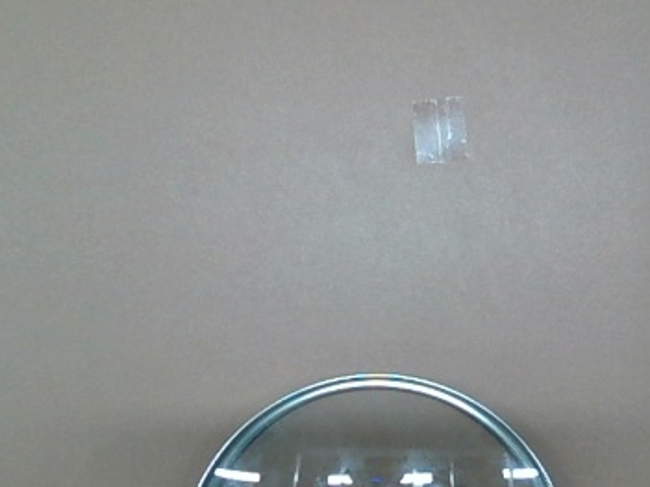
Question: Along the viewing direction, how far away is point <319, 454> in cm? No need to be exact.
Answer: Maybe 32 cm.

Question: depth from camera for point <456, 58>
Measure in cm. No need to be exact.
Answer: 33 cm from the camera.

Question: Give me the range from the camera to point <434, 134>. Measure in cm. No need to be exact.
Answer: About 33 cm from the camera.

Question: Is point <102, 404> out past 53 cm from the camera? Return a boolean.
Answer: false

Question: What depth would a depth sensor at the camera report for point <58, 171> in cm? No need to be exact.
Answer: 34 cm.

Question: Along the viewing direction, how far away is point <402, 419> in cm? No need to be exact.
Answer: Approximately 32 cm.

